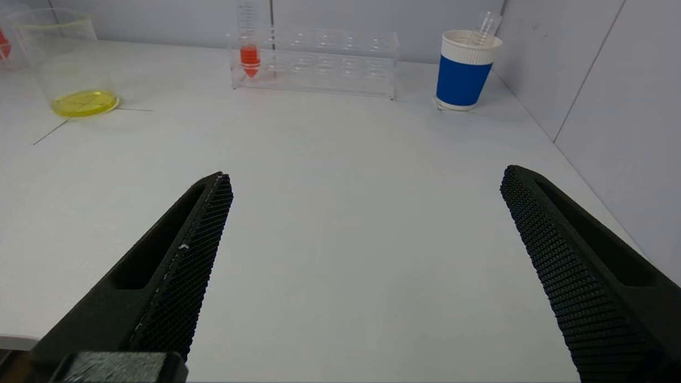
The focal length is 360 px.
**Question:** Depth reading at the point at (246, 169)? Answer in a sentence.
**Answer:** The point at (246, 169) has a depth from the camera of 14.4 inches.

**Question:** Is the point at (178, 60) farther from the camera than the point at (323, 230), or is it the other way around? Answer in a sentence.
**Answer:** Looking at the point at (178, 60) and the point at (323, 230), the one further back is the point at (178, 60).

**Question:** What distance is the point at (611, 44) from the camera at? Answer in a sentence.
**Answer:** Along the camera's viewing axis, the point at (611, 44) is 14.2 inches out.

